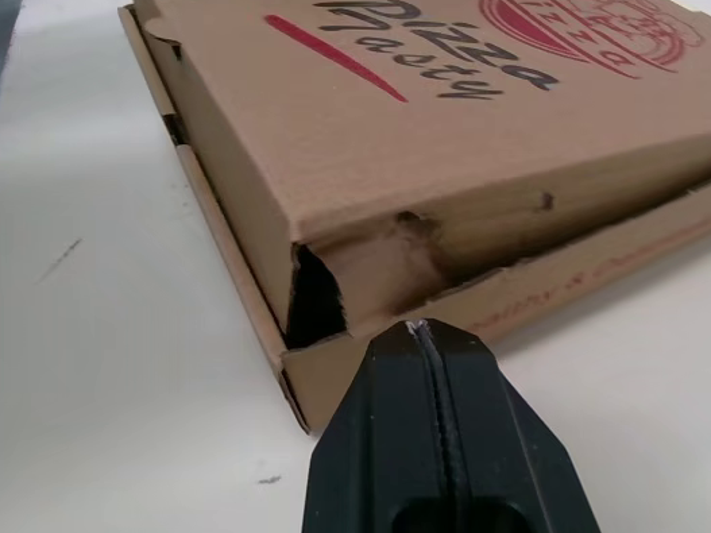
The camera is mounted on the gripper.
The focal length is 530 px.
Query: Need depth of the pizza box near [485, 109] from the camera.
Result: 0.128 meters
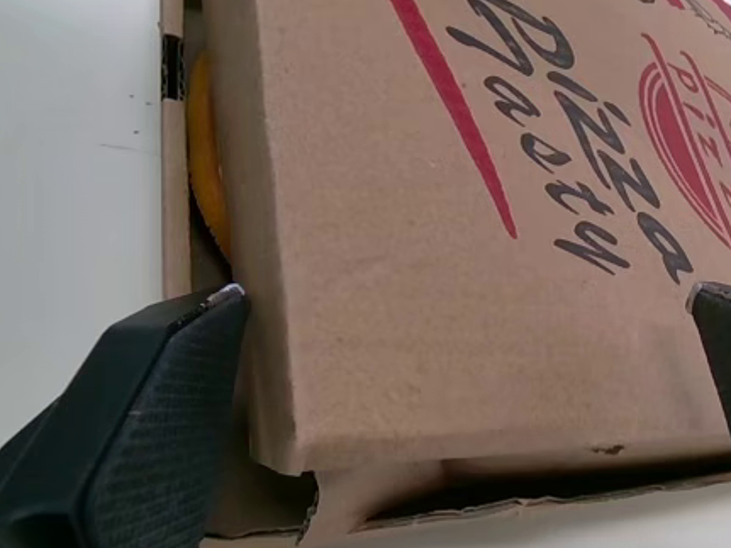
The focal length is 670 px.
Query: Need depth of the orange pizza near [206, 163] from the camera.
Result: 0.126 meters
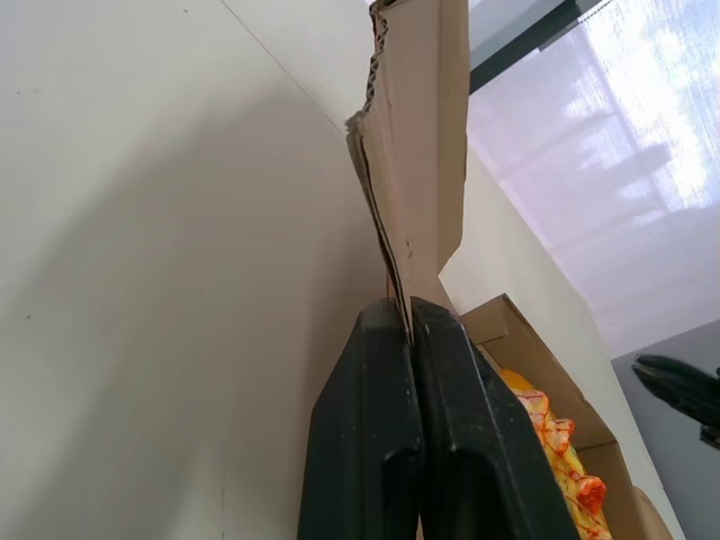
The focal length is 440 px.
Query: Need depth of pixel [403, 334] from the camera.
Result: 0.074 meters
